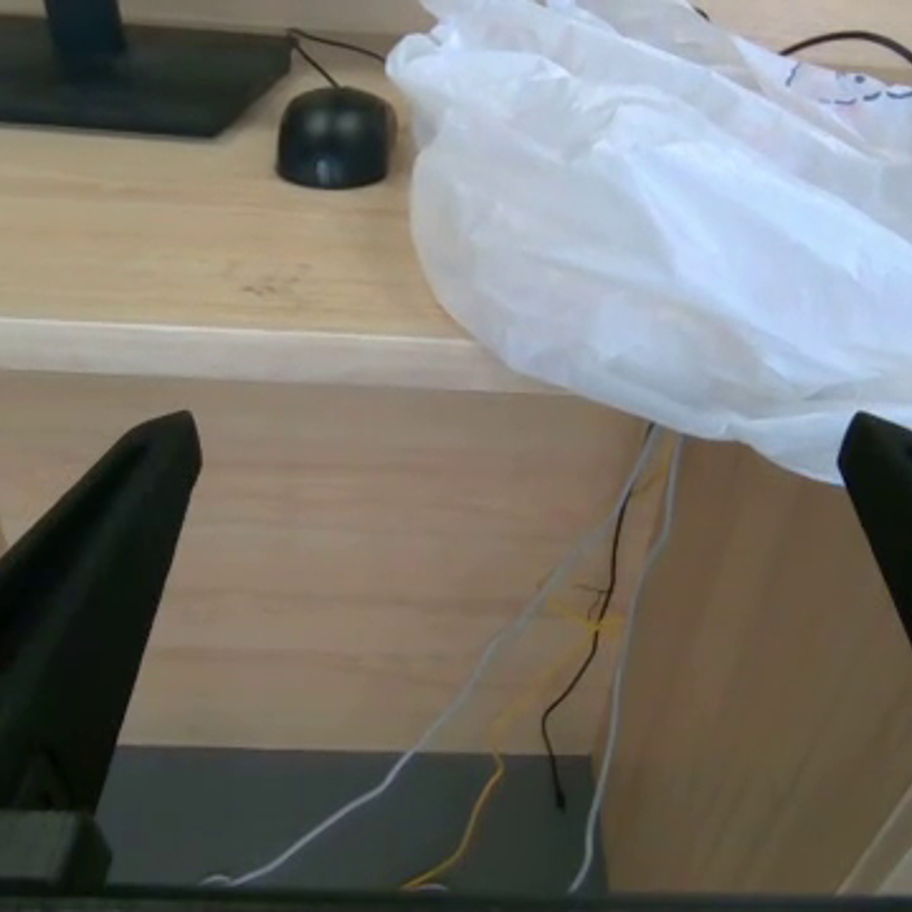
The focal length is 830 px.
[request] gripper aperture needed for the black mouse at pixel column 340, row 125?
[reply] 0.050 m wide.
[request] In three-dimensional space, how far apart are the black mouse at pixel column 340, row 125 and the bag at pixel column 733, row 239?
[reply] Looks like 0.216 m.
[request] Find which of the black mouse at pixel column 340, row 125 and the bag at pixel column 733, row 239 lies farther from the camera.
[reply] The black mouse, I'd say.
